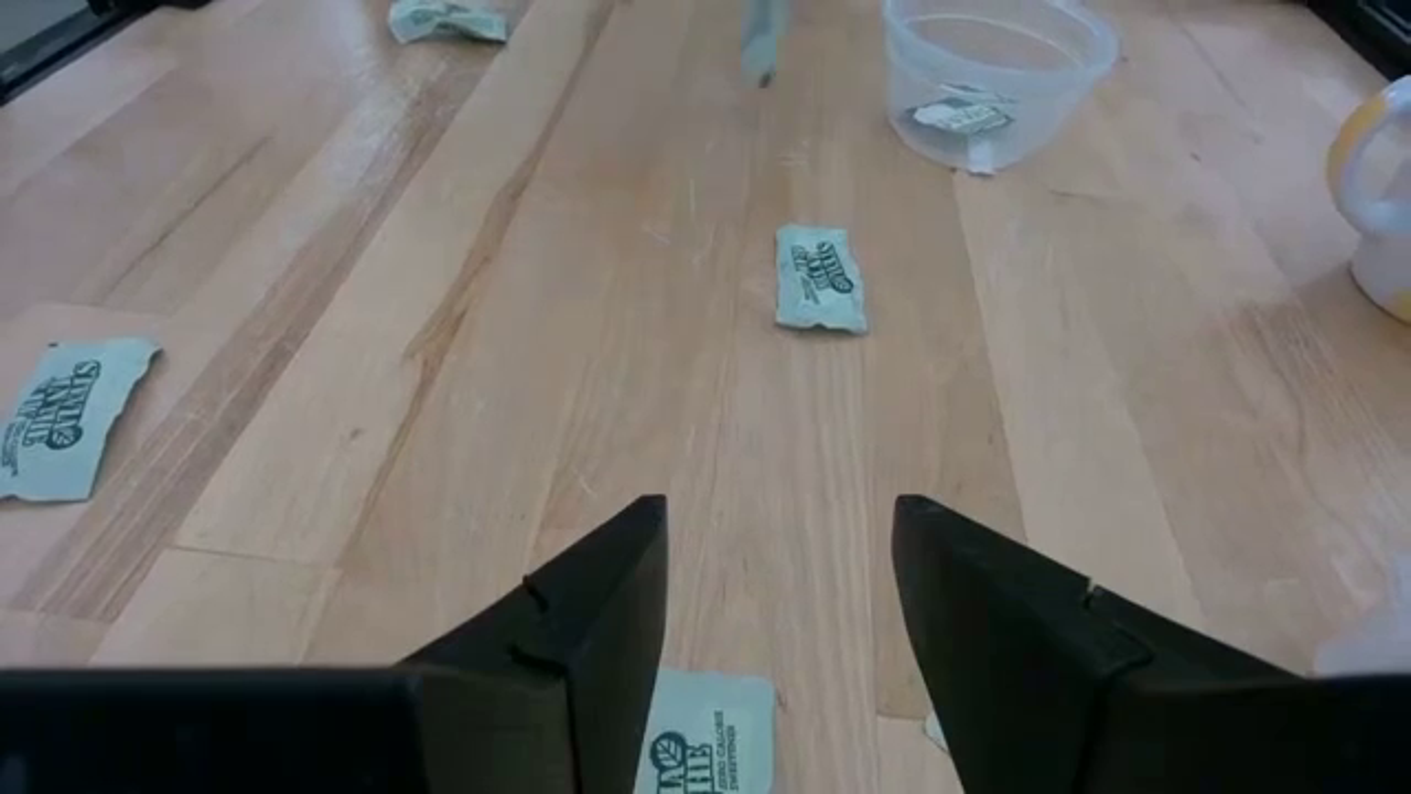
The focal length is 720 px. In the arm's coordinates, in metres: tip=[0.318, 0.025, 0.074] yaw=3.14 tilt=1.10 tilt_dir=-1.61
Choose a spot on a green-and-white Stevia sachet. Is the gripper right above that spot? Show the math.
Green-and-white Stevia sachet: at (821, 276)
Spot straight below the gripper: (723, 723)
Gap right in the picture: about 0.039 m
Gap up in the picture: about 0.164 m
Picture right, in the arm's axes = (cos(yaw), sin(yaw)) = (cos(3.14), sin(3.14)) = (-1.000, 0.002)
Picture up, in the arm's axes = (-sin(yaw), cos(yaw)) = (-0.002, -1.000)
Move = gap right * picture right + gap up * picture up = 0.039 * (-1.000, 0.002) + 0.164 * (-0.002, -1.000) = (-0.039, -0.164) m
Goal = tip + move = (0.318, 0.025) + (-0.039, -0.164) = (0.279, -0.139) m
Length of the move = sqrt((-0.039)^2 + (-0.164)^2) = 0.169 m
Lined up (within 0.02 m)? 0.169 >= 0.02, so no
